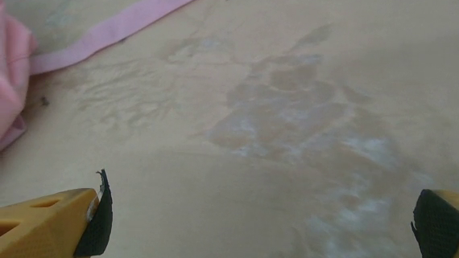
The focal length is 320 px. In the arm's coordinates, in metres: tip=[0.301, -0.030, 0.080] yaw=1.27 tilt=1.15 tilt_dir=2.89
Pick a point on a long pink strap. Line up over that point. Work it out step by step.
Long pink strap: at (145, 12)
Spot straight below the gripper: (277, 255)
Gap right in the image ~ -0.106 m
Gap up in the image ~ 0.190 m
Image right, in the arm's axes = (cos(yaw), sin(yaw)) = (cos(1.27), sin(1.27)) = (0.296, 0.955)
Image up, in the arm's axes = (-sin(yaw), cos(yaw)) = (-0.955, 0.296)
Move = gap right * image right + gap up * image up = -0.106 * (0.296, 0.955) + 0.190 * (-0.955, 0.296) = (-0.213, -0.045) m
Goal = tip + move = (0.301, -0.030) + (-0.213, -0.045) = (0.088, -0.075) m
Length of the move = sqrt((-0.213)**2 + (-0.045)**2) = 0.218 m
Lined up before moving (within 0.02 m)? 0.218 >= 0.02, so no
